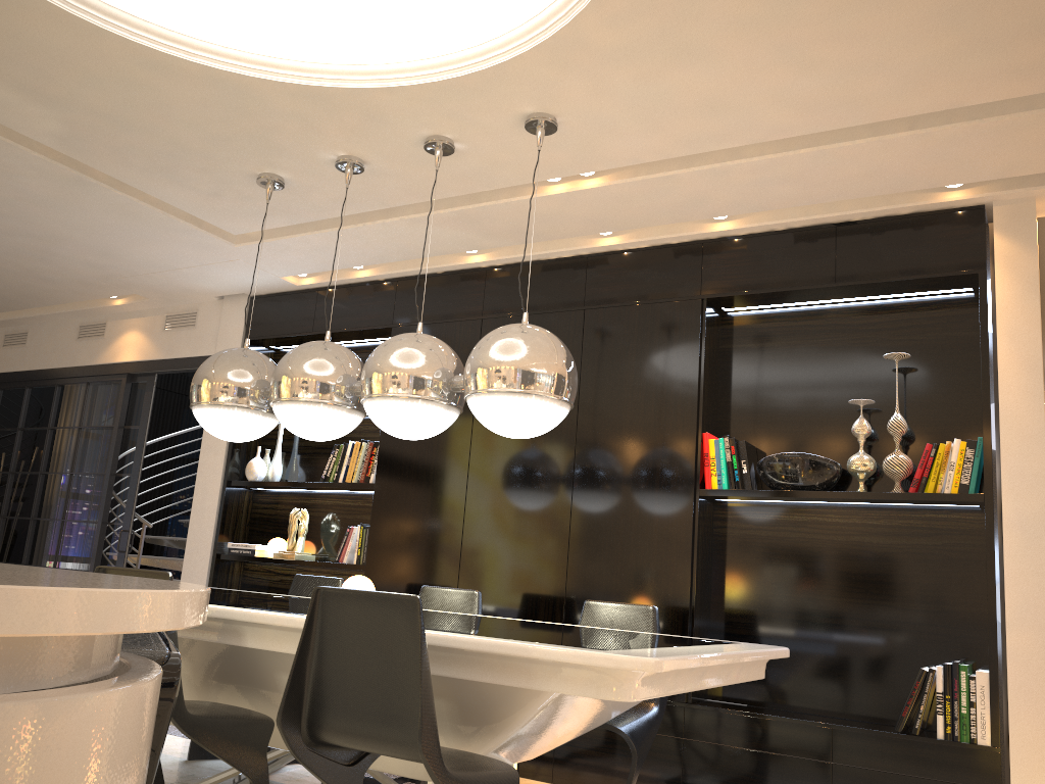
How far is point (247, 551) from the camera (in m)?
5.638
